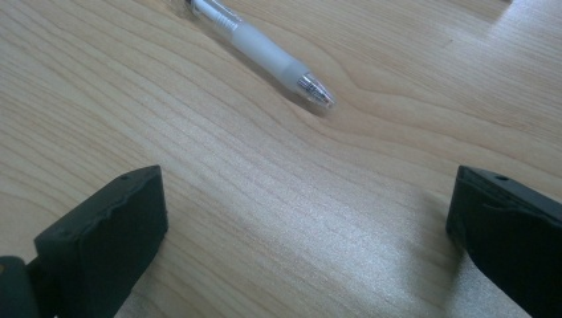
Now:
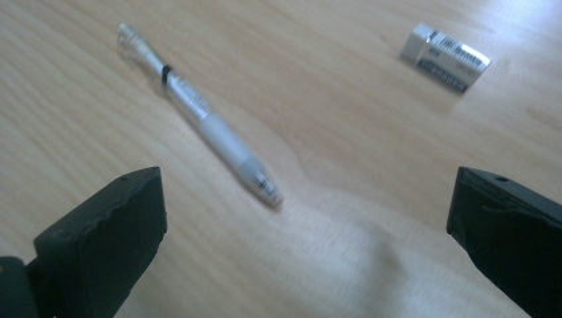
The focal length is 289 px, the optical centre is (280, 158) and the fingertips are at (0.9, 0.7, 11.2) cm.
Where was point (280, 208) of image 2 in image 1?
[331, 114]
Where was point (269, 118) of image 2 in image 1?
[306, 32]
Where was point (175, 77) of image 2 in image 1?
out of view
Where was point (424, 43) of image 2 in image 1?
out of view
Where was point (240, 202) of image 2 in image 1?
[286, 111]
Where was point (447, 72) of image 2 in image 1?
out of view
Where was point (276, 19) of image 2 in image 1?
out of view
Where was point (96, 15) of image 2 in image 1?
out of view
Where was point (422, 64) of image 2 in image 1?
out of view
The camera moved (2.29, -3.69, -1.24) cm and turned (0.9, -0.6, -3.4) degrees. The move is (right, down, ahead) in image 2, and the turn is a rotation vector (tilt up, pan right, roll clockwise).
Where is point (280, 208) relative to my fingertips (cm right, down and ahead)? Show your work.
In image 1: (331, 114)
Lens distortion: small
With the camera's turn undone = (331, 114) rotated by (-0.9, 0.6, 3.4) degrees = (336, 122)
Disparity in y = 122 - 208 = -86 px
Pixels from centre = 122 - 158 = -36 px
Depth = (focal length * move down - pixels from centre * move ahead) / disparity = (289 * (-3.69) - (-36) * (-1.24)) / (-86) = (-1066.41 - 44.64) / (-86) = -1111.05 / (-86) = 12.9 cm
Right of the camera = (x - centre x) * depth / focal length = (280 - 280) * 12.9 / 289 = 0.0 cm
Down from the camera = (y - centre y) * depth / focal length = (208 - 158) * 12.9 / 289 = 2.2 cm
From the fingertips = (right, down, depth) - fingertips = (0.0, 2.2, 12.9) - (0.9, 0.7, 11.2) = (-0.9, 1.5, 1.7) cm
Between the fingers? no
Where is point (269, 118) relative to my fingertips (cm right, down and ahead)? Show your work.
In image 1: (306, 32)
Lens distortion: small
With the camera's turn undone = (306, 32) rotated by (-0.9, 0.6, 3.4) degrees = (316, 39)
Disparity in y = 39 - 118 = -79 px
Pixels from centre = 39 - 158 = -119 px
Depth = (focal length * move down - pixels from centre * move ahead) / disparity = (289 * (-3.69) - (-119) * (-1.24)) / (-79) = (-1066.41 - 147.56) / (-79) = -1213.97 / (-79) = 15.4 cm
Right of the camera = (x - centre x) * depth / focal length = (269 - 280) * 15.4 / 289 = -0.6 cm
Down from the camera = (y - centre y) * depth / focal length = (118 - 158) * 15.4 / 289 = -2.1 cm
From the fingertips = (right, down, depth) - fingertips = (-0.6, -2.1, 15.4) - (0.9, 0.7, 11.2) = (-1.5, -2.8, 4.2) cm
Between the fingers? no
